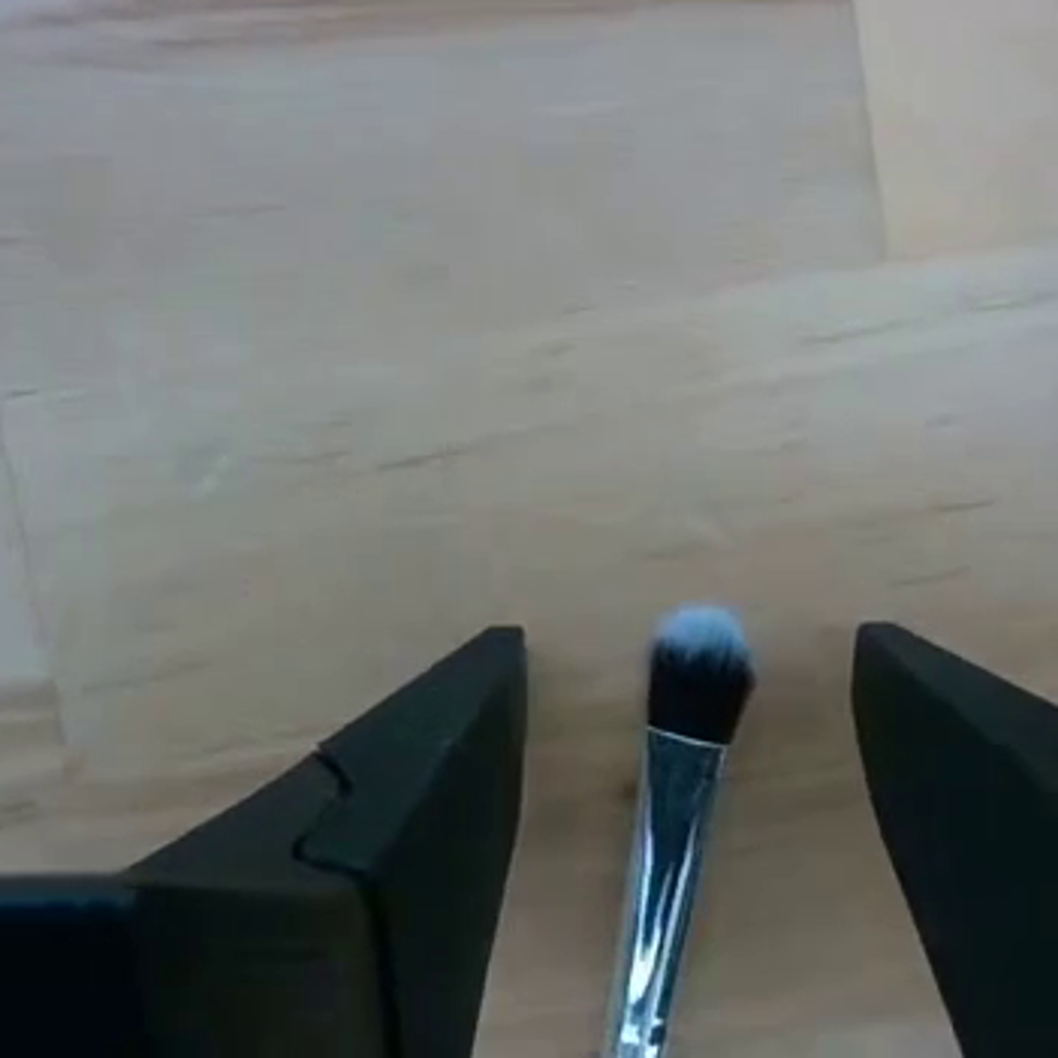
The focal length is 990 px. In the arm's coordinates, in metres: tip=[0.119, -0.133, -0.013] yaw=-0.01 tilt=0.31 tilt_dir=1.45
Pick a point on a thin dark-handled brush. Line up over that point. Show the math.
Thin dark-handled brush: at (679, 788)
Where the gripper would land: (707, 664)
Error right in the image ~ -0.004 m
Error up in the image ~ -0.015 m
Image right, in the arm's axes = (cos(yaw), sin(yaw)) = (cos(-0.01), sin(-0.01)) = (1.000, -0.010)
Image up, in the arm's axes = (-sin(yaw), cos(yaw)) = (0.010, 1.000)
Move = error right * image right + error up * image up = -0.004 * (1.000, -0.010) + (-0.015) * (0.010, 1.000) = (-0.004, -0.015) m
Target = tip + move = (0.119, -0.133) + (-0.004, -0.015) = (0.115, -0.148) m
Length of the move = sqrt((-0.004)**2 + (-0.015)**2) = 0.016 m
Lined up before moving (within 0.02 m)? 0.016 < 0.02, so yes
